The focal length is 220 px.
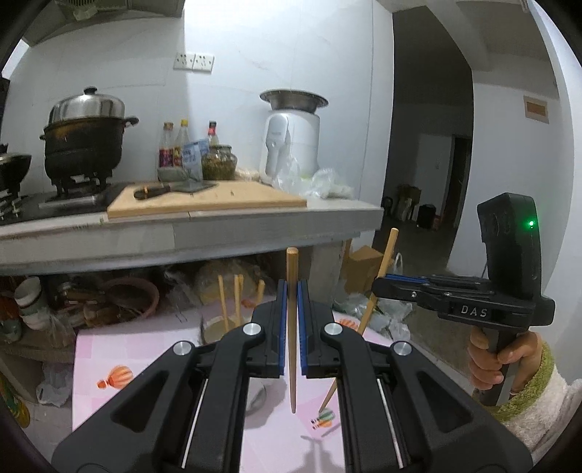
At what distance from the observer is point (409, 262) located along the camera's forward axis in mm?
2409

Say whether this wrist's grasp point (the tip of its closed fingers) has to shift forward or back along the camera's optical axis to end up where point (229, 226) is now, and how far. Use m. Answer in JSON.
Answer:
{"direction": "forward", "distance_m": 0.303}

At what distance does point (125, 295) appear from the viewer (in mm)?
542

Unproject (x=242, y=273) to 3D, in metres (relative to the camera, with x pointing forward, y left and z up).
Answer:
(0.681, 0.157, -0.131)

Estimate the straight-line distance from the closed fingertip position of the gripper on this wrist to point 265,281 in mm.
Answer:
696

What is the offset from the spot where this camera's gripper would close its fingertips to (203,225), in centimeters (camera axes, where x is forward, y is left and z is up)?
(27.4, 17.0, 4.6)

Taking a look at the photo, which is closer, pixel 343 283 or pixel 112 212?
pixel 112 212

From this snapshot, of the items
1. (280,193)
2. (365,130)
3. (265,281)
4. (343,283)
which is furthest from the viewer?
(365,130)

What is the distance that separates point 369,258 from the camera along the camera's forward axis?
1119mm

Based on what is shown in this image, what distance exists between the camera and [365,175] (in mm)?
1412

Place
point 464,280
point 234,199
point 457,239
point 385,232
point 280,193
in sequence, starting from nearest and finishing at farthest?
point 464,280, point 234,199, point 280,193, point 457,239, point 385,232

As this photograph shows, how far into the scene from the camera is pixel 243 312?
1.911 feet

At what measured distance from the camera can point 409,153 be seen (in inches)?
170.92

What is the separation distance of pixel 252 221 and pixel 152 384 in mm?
418

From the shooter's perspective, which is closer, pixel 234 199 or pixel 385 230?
pixel 234 199

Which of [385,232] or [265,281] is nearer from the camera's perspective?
[265,281]

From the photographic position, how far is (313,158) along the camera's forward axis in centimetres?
85.1

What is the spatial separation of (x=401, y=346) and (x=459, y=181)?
520.3 cm

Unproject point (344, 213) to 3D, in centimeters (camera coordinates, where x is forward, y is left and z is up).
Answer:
(59.4, -14.0, 4.7)

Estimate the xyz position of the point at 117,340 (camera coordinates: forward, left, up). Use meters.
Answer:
(0.358, 0.413, -0.259)

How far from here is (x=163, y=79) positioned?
648mm

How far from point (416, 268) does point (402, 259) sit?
0.857 feet

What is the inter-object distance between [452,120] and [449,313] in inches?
207.38

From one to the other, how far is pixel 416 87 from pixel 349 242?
15.050 ft

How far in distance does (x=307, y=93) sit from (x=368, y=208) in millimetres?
471

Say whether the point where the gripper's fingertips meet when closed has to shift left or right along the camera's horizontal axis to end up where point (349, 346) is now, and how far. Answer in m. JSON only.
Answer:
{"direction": "right", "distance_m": 0.020}

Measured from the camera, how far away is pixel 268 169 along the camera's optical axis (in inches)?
29.99
